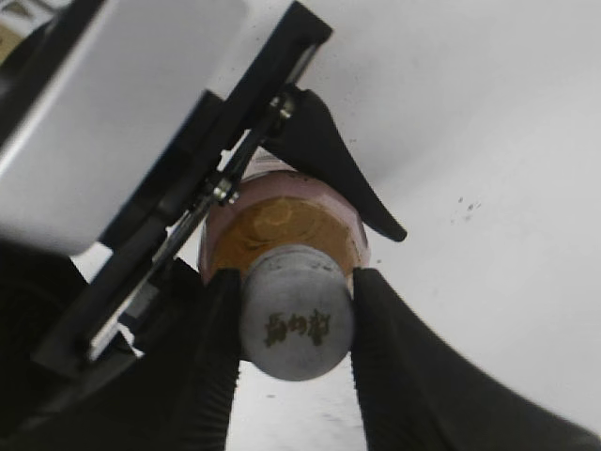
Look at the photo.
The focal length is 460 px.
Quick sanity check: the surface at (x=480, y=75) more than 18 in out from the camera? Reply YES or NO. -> NO.
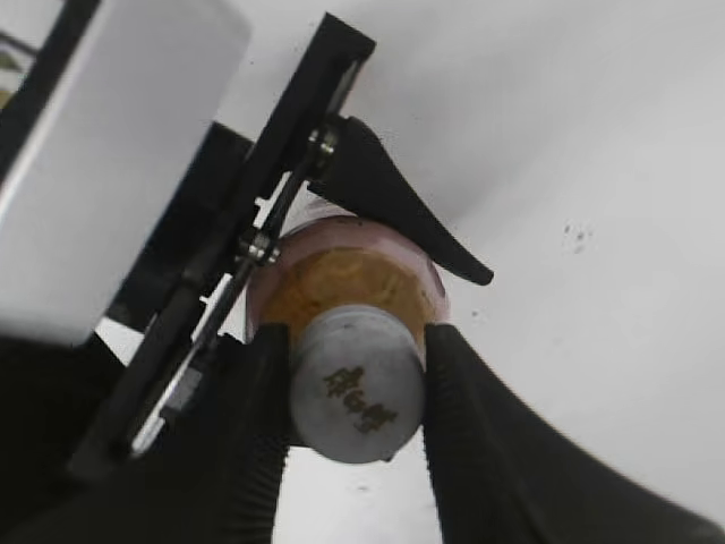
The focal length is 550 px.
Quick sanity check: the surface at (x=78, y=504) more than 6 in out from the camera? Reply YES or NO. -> NO.
